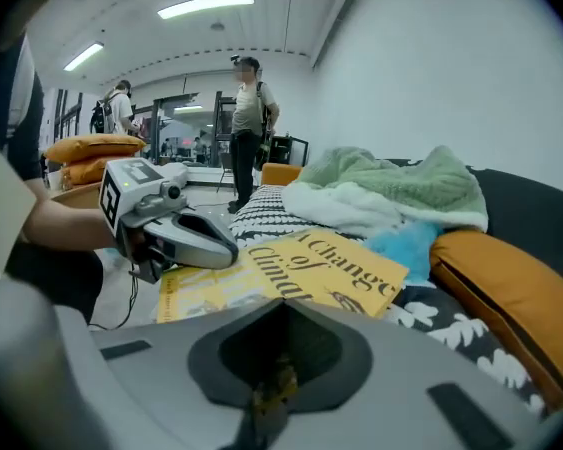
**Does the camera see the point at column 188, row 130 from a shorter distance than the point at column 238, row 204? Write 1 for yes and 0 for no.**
0

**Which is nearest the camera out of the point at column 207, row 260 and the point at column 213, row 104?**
point at column 207, row 260

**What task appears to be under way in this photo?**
A hand-held gripper appears to be handling a yellow book or magazine lying on a patterned surface.

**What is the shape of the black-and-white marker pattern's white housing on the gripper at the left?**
Boxy, with flat faces

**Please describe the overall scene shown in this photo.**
The photo shows an indoor room with white walls and bright ceiling lights, viewed from close to a gripper. A yellow publication lies on a black-and-white patterned fabric, with a green and white fleecy blanket and an orange cushion nearby. Two people are standing in the background, and part of another person's arm is visible at the left.

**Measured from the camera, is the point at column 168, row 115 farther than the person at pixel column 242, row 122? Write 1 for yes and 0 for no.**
1

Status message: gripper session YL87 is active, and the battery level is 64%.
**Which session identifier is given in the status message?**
YL87

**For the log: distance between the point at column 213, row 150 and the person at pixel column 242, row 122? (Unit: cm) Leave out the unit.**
224

